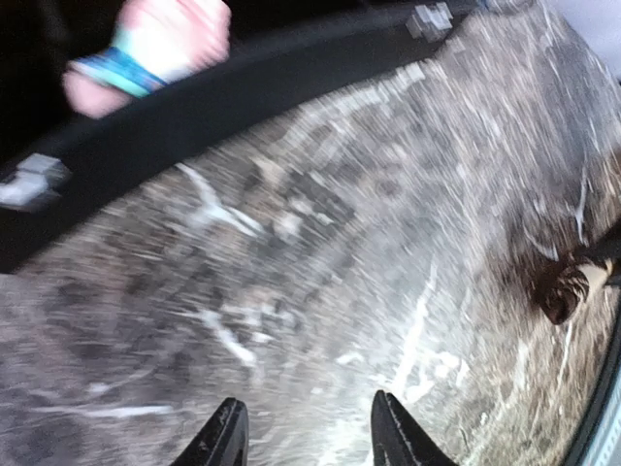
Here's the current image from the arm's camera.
Assess if the point at <393, 212> is at a larger distance from the camera than the point at <142, 282>. True or false? Answer: True
closer one? the point at <446, 72> / the point at <451, 14> Answer: point at <451, 14>
What distance is the point at <394, 391> from the camera at (centimetres)? Leave out the unit. Answer: 18.2
Less than 30 cm between the lens and the point at <186, 306>? True or false? Answer: True
What is the Euclidean distance between the point at <186, 306> and the point at <451, 14> (centimetres)? Leave out the unit. Answer: 23.6
